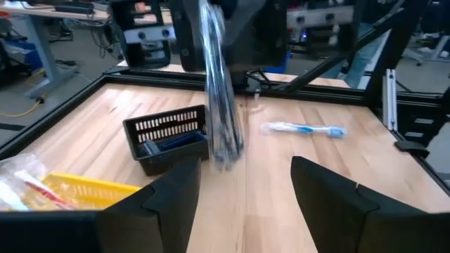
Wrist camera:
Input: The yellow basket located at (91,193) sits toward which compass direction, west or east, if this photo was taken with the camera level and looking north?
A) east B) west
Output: B)
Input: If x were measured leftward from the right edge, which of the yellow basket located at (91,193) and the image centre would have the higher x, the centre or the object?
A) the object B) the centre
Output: A)
